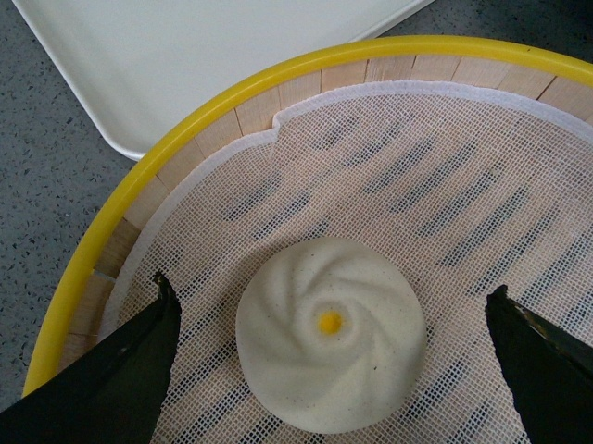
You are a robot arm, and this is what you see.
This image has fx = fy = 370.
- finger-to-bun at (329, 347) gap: 0.012 m
